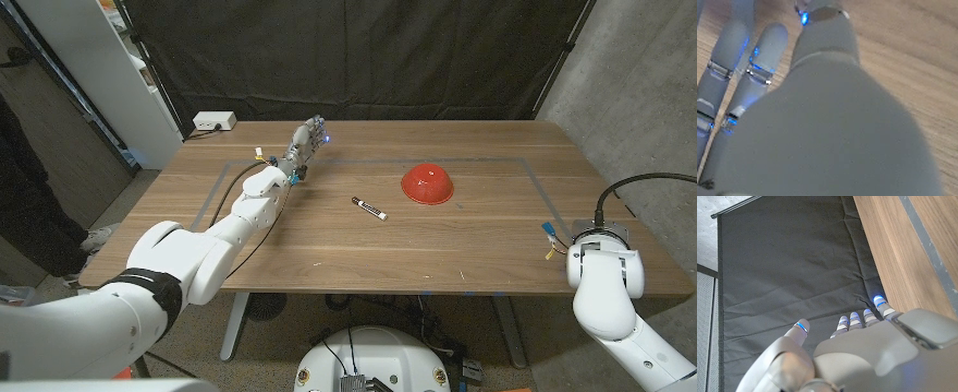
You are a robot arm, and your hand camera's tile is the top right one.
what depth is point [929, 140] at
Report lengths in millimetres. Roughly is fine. 190 mm
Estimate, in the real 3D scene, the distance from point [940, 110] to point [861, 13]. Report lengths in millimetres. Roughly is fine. 62 mm
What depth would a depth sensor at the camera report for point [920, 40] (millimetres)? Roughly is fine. 156 mm
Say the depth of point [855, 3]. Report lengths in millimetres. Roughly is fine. 155 mm
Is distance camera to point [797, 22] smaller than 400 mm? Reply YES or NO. YES
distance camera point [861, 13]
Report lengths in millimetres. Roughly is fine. 157 mm
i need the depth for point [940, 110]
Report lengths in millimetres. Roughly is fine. 175 mm
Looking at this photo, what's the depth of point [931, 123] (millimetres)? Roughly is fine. 182 mm
